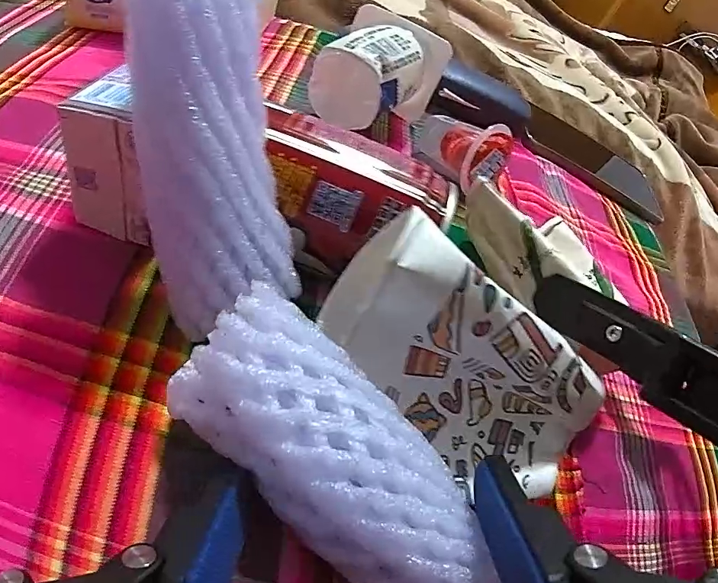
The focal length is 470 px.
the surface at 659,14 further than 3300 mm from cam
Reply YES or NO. NO
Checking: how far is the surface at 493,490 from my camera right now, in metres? The distance from the camera to the surface at 493,490 is 0.098 m.
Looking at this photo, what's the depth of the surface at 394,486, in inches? The surface at 394,486 appears at a camera distance of 3.8 in.
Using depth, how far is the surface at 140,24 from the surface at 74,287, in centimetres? distance from the surface at 140,24 to the surface at 74,287 is roughly 8.6 cm
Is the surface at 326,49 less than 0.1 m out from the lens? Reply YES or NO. NO
